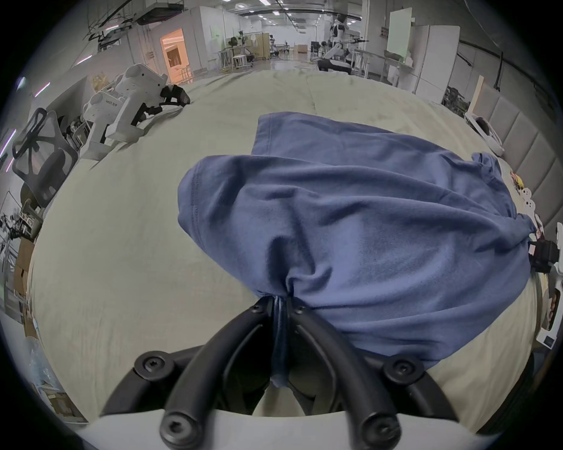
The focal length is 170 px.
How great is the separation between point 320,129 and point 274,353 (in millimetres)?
215

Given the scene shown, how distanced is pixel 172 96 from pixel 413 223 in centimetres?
53.4

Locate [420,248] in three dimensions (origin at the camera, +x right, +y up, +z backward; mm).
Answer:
(101, -17, -97)

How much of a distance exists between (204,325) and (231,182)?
102 millimetres

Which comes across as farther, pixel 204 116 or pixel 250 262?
pixel 204 116

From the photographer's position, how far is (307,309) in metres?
0.086

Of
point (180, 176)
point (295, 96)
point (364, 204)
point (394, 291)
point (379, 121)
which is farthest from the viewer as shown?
point (295, 96)

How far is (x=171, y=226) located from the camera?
0.124 metres

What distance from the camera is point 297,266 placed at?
0.105 m

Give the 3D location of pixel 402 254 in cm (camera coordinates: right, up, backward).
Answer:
(8.3, -2.0, -9.6)

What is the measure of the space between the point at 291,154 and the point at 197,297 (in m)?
0.148

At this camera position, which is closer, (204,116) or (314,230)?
(314,230)

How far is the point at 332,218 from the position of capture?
114mm

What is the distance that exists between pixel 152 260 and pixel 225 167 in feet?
0.313

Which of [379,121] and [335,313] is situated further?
[379,121]

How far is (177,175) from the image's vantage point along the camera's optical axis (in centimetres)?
16.0

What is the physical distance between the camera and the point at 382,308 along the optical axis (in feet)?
0.284

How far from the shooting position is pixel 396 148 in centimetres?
15.8

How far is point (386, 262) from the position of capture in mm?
96

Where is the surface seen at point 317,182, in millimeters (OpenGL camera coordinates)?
(29, 34, -132)

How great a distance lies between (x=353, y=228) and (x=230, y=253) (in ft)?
0.275

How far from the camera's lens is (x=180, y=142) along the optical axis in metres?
0.202

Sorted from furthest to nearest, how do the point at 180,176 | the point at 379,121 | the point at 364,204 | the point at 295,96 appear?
1. the point at 295,96
2. the point at 379,121
3. the point at 180,176
4. the point at 364,204
